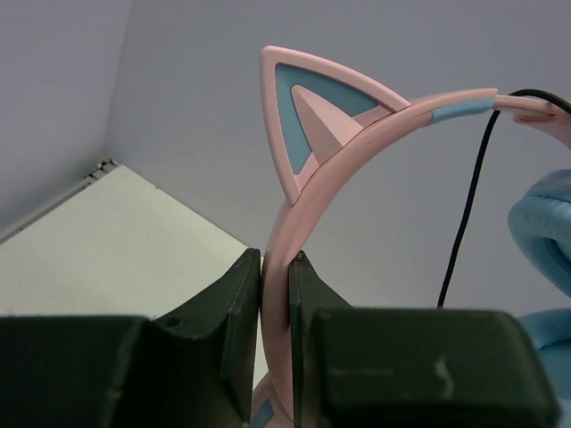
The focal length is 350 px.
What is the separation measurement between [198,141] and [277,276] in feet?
1.897

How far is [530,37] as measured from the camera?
41.9 cm

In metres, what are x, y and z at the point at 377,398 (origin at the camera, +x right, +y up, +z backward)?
(0.008, -0.015, -0.030)

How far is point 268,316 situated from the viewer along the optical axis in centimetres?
12.5

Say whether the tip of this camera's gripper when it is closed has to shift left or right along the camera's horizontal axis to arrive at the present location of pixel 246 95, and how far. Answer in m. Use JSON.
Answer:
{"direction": "left", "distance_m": 0.062}

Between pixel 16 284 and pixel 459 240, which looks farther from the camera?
pixel 459 240

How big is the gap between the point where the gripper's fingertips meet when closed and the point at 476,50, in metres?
0.450

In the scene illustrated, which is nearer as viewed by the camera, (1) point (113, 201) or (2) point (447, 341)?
(2) point (447, 341)

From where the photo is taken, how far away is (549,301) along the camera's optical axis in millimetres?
604

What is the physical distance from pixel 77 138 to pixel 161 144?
145 mm

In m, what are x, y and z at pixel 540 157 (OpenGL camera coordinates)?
(0.355, 0.086, -0.484)

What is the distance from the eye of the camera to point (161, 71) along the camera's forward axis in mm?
599

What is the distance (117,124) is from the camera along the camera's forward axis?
688mm

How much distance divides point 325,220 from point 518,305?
384 millimetres

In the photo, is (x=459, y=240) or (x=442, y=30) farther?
(x=459, y=240)

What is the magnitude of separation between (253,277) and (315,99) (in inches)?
2.47

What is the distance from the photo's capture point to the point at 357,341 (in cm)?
3.3

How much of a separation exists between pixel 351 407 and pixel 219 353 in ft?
0.127

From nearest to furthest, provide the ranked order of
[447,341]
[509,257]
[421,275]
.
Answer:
[447,341], [509,257], [421,275]

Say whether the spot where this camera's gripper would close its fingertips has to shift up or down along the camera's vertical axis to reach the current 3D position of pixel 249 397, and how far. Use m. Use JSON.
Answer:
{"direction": "down", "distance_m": 0.037}

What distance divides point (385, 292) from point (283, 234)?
0.641 meters

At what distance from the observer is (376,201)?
0.604 m

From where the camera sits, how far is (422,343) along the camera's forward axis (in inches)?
1.28

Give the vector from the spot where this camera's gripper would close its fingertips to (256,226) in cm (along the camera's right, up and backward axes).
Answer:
(-5.9, 0.0, -57.3)

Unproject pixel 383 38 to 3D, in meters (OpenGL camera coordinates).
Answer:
(0.129, 0.245, -0.469)

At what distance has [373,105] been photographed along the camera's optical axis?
117mm

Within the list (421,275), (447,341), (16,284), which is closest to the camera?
(447,341)
